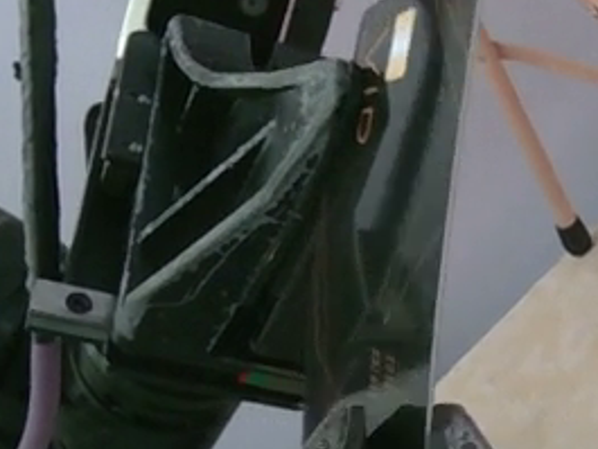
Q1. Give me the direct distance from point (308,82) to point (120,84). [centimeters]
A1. 9.5 centimeters

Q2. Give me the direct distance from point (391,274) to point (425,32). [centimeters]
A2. 3.8 centimeters

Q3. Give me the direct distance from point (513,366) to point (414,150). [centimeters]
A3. 49.6 centimeters

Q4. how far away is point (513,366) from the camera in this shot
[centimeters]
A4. 61.4 centimeters

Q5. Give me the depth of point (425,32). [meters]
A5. 0.151 meters

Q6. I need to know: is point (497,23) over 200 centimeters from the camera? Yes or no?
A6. No

